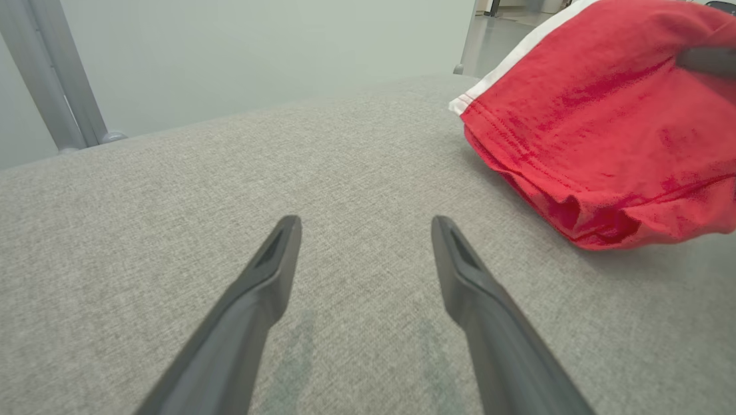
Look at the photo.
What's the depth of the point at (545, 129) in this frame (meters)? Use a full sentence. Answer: In this image, the depth of the point at (545, 129) is roughly 0.214 m.
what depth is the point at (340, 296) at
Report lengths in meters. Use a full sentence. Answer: The point at (340, 296) lies at roughly 0.140 m from the camera.
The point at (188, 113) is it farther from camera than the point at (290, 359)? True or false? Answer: True
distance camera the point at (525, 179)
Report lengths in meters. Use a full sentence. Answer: The point at (525, 179) appears at a camera distance of 0.204 m.
